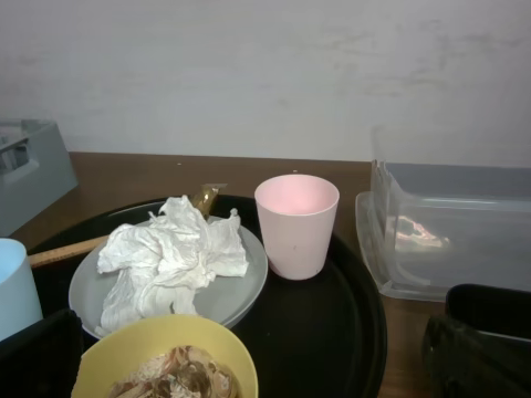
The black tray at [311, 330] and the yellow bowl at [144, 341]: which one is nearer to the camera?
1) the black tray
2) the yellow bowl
2)
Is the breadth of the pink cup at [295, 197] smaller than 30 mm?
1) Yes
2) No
2)
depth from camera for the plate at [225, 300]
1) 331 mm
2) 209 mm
1)
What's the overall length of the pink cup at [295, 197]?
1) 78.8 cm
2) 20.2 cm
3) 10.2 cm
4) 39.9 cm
3)
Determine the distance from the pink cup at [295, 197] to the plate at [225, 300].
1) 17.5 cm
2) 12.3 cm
2)
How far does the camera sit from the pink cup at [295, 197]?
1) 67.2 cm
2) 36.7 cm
2)
